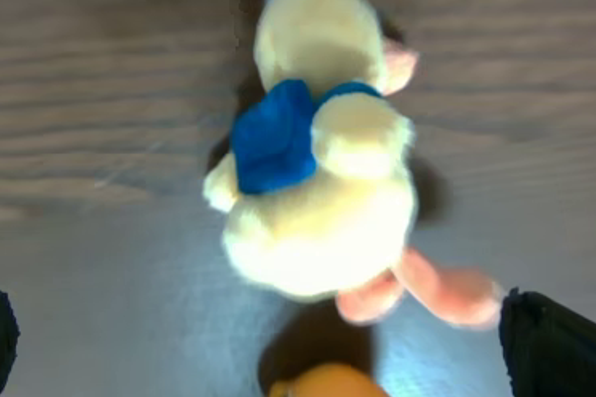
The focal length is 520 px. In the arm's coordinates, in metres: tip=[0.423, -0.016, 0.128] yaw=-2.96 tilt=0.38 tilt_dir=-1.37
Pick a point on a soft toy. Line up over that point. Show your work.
Soft toy: at (310, 188)
Going straight down, the gripper lands at: (251, 215)
Offset right in the picture ≈ 0.019 m
Offset up in the picture ≈ 0.010 m
Picture right, in the arm's axes = (cos(yaw), sin(yaw)) = (cos(-2.96), sin(-2.96)) = (-0.984, -0.181)
Picture up, in the arm's axes = (-sin(yaw), cos(yaw)) = (0.181, -0.984)
Move = offset right · picture right + offset up · picture up = 0.019 · (-0.984, -0.181) + 0.010 · (0.181, -0.984) = (-0.017, -0.013) m
New position = tip + move = (0.423, -0.016) + (-0.017, -0.013) = (0.406, -0.029) m
Distance to move = √((-0.017)² + (-0.013)²) = 0.021 m
Already lined up (within 0.02 m)? 0.021 ≥ 0.02, so no
